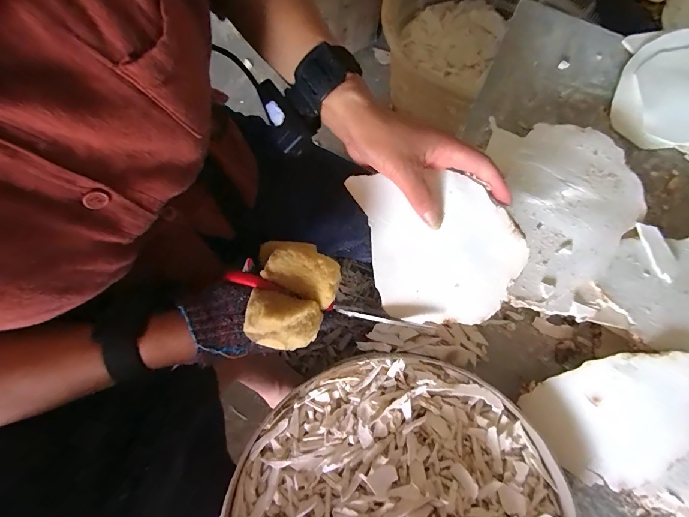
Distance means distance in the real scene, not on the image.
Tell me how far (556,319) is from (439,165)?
0.715ft

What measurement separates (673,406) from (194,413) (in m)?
0.489

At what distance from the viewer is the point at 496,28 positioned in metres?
0.984

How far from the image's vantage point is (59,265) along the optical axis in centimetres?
20.7

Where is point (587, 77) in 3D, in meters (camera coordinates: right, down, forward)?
(0.307, -0.229, 0.439)

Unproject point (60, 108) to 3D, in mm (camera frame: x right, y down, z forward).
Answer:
(-138, -73, 170)

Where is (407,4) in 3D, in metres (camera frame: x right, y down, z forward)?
(0.181, -0.727, 0.995)

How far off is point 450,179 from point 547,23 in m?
0.325

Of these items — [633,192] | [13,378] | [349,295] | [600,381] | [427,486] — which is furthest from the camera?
[349,295]

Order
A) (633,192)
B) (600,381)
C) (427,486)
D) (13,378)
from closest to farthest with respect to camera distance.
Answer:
(13,378), (427,486), (600,381), (633,192)

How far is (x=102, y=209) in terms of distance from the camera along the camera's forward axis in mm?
216

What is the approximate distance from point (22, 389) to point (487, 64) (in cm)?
111.5

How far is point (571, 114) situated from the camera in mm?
431

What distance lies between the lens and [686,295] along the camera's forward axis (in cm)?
32.9

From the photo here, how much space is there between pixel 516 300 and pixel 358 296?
1.296ft

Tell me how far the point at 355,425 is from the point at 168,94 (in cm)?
30.4

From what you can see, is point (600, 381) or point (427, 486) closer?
point (427, 486)

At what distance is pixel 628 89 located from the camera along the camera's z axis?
0.421m

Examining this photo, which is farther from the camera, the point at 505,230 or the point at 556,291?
the point at 556,291

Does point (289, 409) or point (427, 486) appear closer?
point (427, 486)

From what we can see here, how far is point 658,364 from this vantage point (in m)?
0.313

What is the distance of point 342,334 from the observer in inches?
28.35

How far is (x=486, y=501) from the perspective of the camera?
1.054 feet
